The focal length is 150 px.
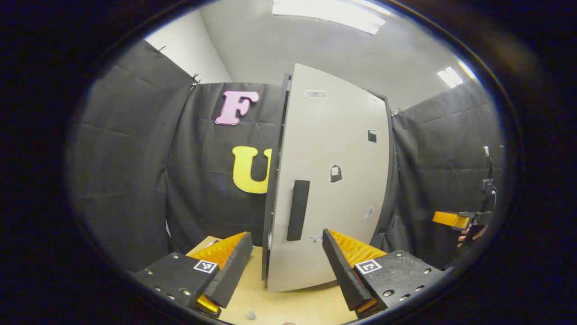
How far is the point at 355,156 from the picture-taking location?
39.7cm

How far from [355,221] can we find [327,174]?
0.208 meters

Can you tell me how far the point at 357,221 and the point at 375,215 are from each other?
0.085 metres

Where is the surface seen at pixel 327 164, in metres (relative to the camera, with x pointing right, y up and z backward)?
(0.108, -0.001, -0.382)

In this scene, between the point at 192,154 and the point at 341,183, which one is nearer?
the point at 341,183

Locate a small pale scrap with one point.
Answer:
(250, 315)

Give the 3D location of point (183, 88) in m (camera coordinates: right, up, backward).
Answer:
(-0.890, 0.743, -0.815)

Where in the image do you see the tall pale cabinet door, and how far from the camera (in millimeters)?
(333, 180), 383 millimeters

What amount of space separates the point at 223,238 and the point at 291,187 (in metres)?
0.828

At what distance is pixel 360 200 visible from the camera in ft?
1.299

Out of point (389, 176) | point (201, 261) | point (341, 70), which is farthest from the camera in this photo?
point (341, 70)

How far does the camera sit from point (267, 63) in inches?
78.58

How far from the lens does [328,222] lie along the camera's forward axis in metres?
0.377

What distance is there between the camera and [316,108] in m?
0.383

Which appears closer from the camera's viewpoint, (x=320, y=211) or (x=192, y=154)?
(x=320, y=211)

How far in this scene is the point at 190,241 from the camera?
744 millimetres

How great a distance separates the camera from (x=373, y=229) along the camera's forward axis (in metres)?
0.406

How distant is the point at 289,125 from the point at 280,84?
3.111ft

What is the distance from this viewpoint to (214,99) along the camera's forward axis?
36.24 inches
